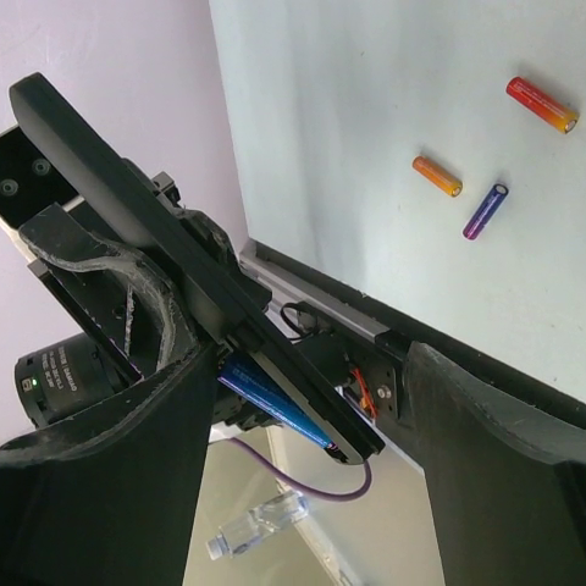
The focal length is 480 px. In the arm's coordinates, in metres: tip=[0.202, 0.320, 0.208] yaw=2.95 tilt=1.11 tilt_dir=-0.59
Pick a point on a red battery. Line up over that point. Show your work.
Red battery: at (553, 112)
Going straight down, the gripper lands at: (312, 349)
Error right in the image ≈ -0.064 m, ignoring height (the point only appears right of the landing spot because of the viewpoint)
Error up in the image ≈ 0.046 m
Image right, in the arm's axes = (cos(yaw), sin(yaw)) = (cos(2.95), sin(2.95)) = (-0.982, 0.190)
Image up, in the arm's axes = (-sin(yaw), cos(yaw)) = (-0.190, -0.982)
Move = error right · image right + error up · image up = -0.064 · (-0.982, 0.190) + 0.046 · (-0.190, -0.982) = (0.054, -0.057) m
New position = tip + move = (0.202, 0.320) + (0.054, -0.057) = (0.256, 0.263) m
Distance to move = √(0.054² + (-0.057)²) = 0.079 m
Lined up already (within 0.02 m)? 0.079 ≥ 0.02, so no
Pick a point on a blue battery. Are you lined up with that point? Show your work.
Blue battery: at (499, 192)
Going straight down, the gripper lands at: (312, 349)
Error right in the image ≈ -0.091 m, ignoring height (the point only appears right of the landing spot because of the viewpoint)
Error up in the image ≈ -0.004 m
Image right, in the arm's axes = (cos(yaw), sin(yaw)) = (cos(2.95), sin(2.95)) = (-0.982, 0.190)
Image up, in the arm's axes = (-sin(yaw), cos(yaw)) = (-0.190, -0.982)
Move = error right · image right + error up · image up = -0.091 · (-0.982, 0.190) + (-0.004) · (-0.190, -0.982) = (0.090, -0.013) m
New position = tip + move = (0.202, 0.320) + (0.090, -0.013) = (0.292, 0.307) m
Distance to move = √(0.090² + (-0.013)²) = 0.091 m
Lined up (within 0.02 m)? 0.091 ≥ 0.02, so no
